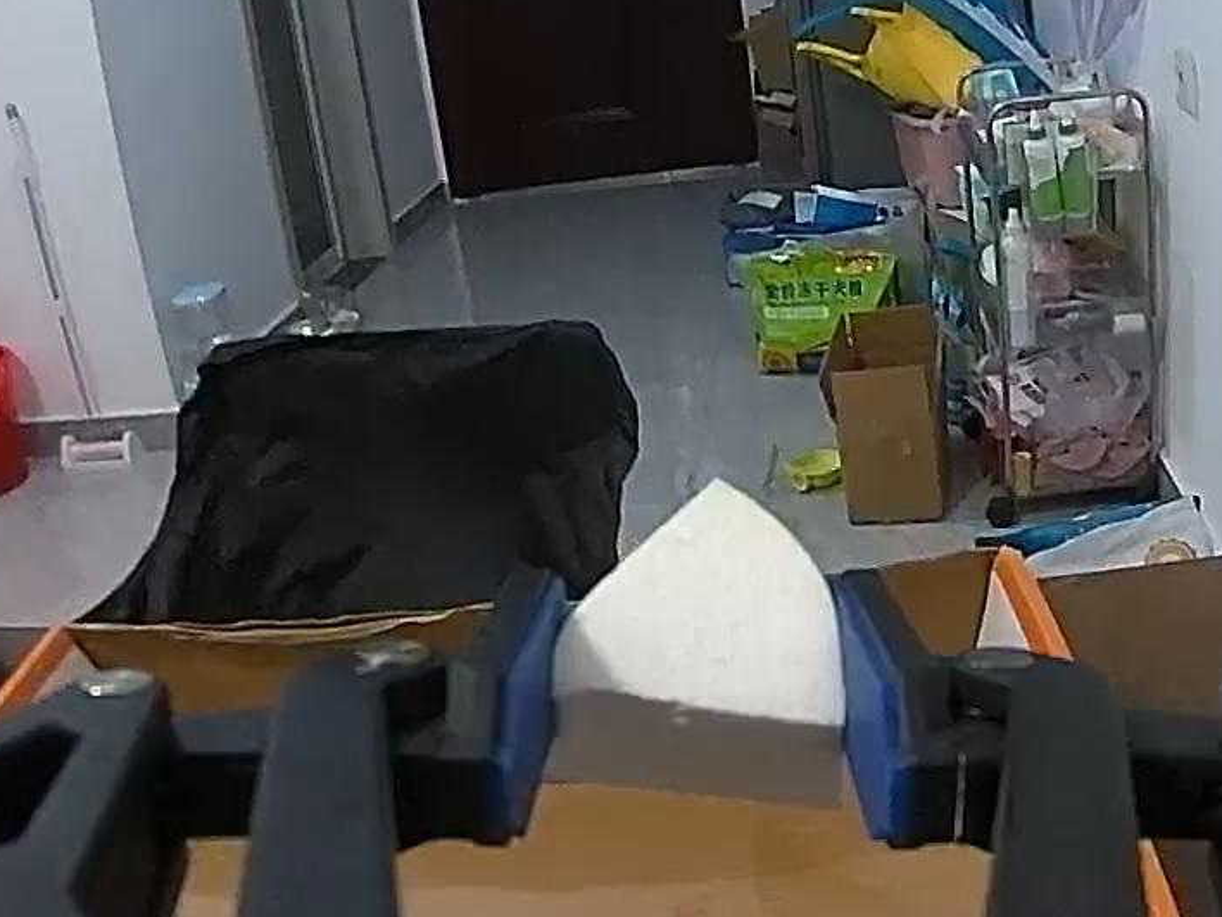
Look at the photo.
Operator: In this gripper camera view, is the cardboard box at (881, 380) too wide to fit between fingers that open to 10 cm?
Robot: yes
Operator: The white wedge-shaped sponge is fixed. To meet it, should the cardboard box at (881, 380) go farther from the camera or closer to the camera? Reply with one of those two words.
Robot: closer
Operator: Right or left: which way would the cardboard box at (881, 380) need to move to be horizontally centred in the frame?
Robot: left
